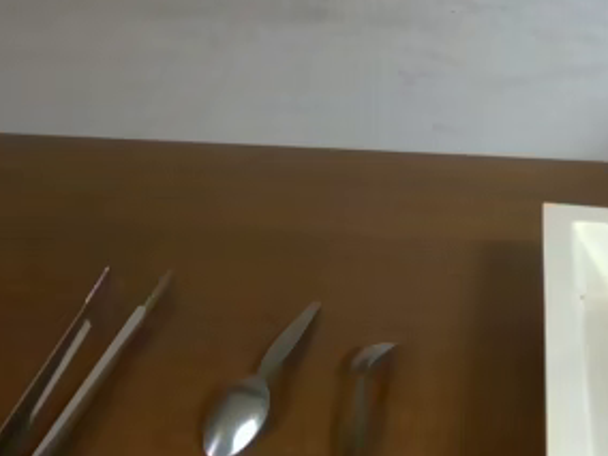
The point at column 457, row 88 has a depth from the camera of 58.0 centimeters.
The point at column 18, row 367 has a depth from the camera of 40.1 centimeters.
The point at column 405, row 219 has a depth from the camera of 51.5 centimeters.
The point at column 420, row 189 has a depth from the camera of 55.6 centimeters.
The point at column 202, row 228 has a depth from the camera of 52.3 centimeters.
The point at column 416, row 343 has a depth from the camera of 38.8 centimeters.
